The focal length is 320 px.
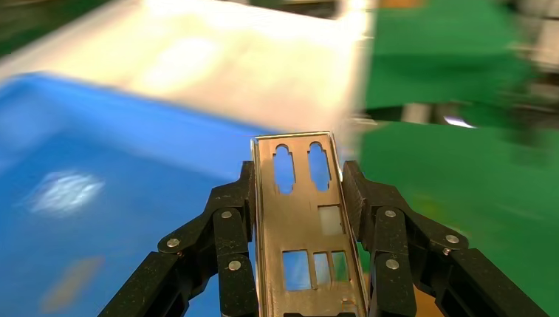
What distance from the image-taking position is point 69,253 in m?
0.254

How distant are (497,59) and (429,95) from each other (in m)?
0.230

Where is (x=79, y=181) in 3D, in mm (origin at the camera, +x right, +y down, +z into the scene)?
(-190, 22, 302)

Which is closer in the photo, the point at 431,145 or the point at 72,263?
the point at 72,263

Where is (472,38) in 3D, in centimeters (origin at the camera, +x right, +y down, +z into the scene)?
(65.5, -40.8, 108.9)

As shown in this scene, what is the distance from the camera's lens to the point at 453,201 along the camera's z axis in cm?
60.8

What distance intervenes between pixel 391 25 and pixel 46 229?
1268 millimetres

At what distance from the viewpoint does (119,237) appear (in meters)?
0.266

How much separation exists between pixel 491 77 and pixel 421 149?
2.012 ft

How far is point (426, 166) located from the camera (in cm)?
67.8

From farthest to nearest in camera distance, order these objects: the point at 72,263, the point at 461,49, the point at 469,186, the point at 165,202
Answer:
1. the point at 461,49
2. the point at 469,186
3. the point at 165,202
4. the point at 72,263

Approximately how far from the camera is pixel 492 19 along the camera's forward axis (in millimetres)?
1170

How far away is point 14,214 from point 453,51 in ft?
3.989

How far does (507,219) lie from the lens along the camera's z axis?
56.8cm

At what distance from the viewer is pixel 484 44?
105.2cm

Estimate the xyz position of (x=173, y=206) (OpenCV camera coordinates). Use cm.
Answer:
(-9.6, 4.4, 29.0)

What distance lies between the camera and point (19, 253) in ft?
0.825

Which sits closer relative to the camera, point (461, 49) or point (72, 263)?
point (72, 263)

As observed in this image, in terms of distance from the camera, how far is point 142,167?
1.047 feet

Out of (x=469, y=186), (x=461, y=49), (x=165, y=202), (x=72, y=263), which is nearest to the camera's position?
(x=72, y=263)

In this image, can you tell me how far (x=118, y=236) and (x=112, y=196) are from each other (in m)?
0.044

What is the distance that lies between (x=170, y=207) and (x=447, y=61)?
1.125 metres

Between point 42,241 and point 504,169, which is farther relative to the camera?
point 504,169
